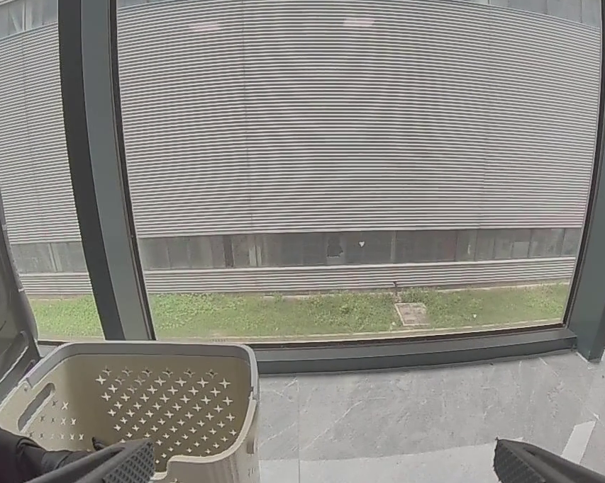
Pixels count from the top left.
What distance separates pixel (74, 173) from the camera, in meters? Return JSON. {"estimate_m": 0.812}
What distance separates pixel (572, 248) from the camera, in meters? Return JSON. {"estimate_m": 1.060}
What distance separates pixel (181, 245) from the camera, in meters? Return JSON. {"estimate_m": 1.033}
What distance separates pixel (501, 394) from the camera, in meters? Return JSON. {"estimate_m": 0.910}
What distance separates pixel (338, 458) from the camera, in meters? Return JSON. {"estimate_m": 0.752}
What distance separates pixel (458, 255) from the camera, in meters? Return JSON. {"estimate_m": 1.059}
